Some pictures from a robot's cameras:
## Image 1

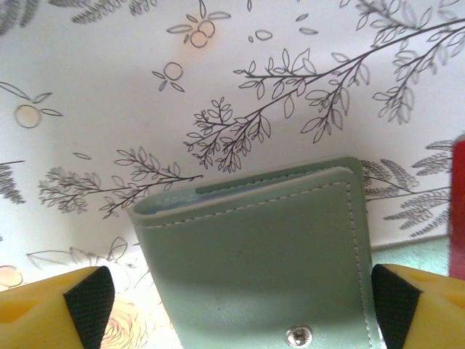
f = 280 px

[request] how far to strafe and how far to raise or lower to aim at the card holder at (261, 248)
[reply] right: 0.006 metres, up: 0.016 metres
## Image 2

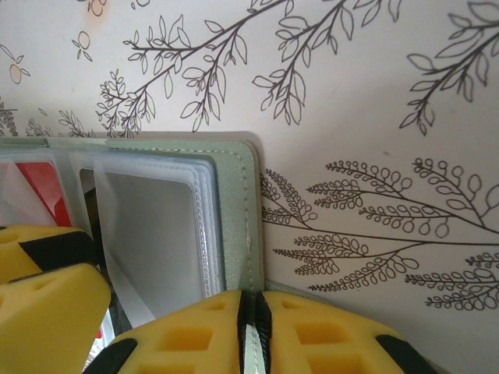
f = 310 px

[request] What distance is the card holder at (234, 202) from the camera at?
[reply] 0.085 metres
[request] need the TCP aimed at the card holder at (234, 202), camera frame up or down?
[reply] up
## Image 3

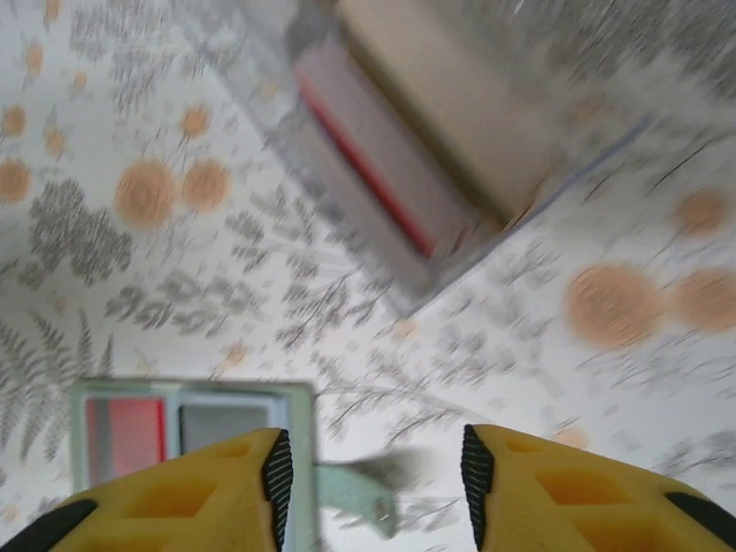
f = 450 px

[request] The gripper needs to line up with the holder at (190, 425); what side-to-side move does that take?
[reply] left: 0.104 metres
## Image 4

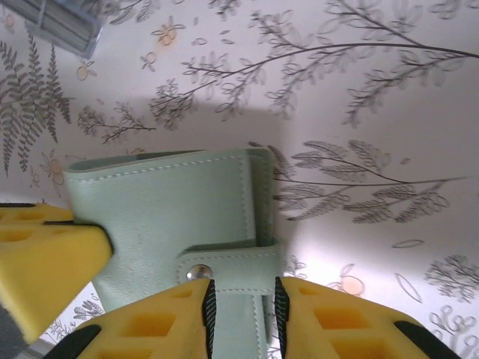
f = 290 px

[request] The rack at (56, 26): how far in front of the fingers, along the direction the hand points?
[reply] 0.121 metres
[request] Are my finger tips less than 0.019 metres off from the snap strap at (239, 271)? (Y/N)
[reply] N
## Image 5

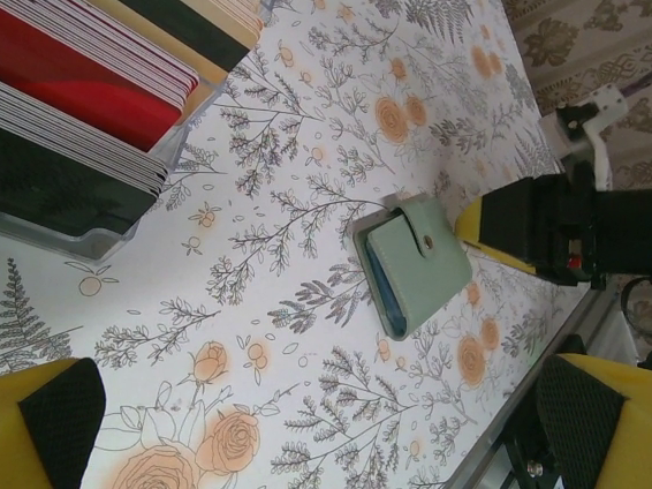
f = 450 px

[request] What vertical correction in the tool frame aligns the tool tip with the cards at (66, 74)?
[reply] up: 0.051 metres
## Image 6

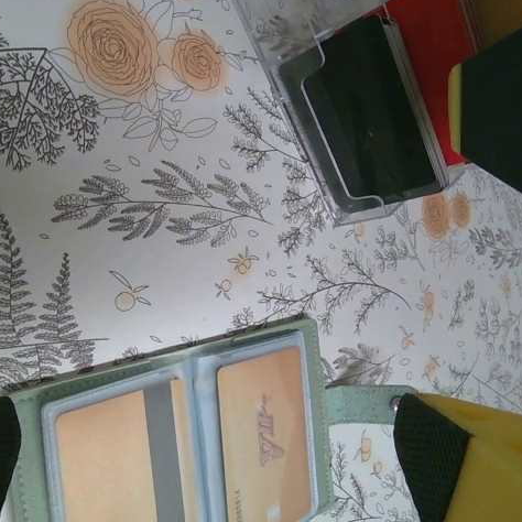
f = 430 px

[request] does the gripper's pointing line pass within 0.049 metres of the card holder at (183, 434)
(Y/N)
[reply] N
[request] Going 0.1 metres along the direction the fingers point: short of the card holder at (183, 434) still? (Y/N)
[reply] N
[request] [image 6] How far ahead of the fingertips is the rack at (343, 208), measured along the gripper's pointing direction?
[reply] 0.164 metres
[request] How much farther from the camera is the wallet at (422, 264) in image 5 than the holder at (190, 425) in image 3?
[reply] 0.055 metres
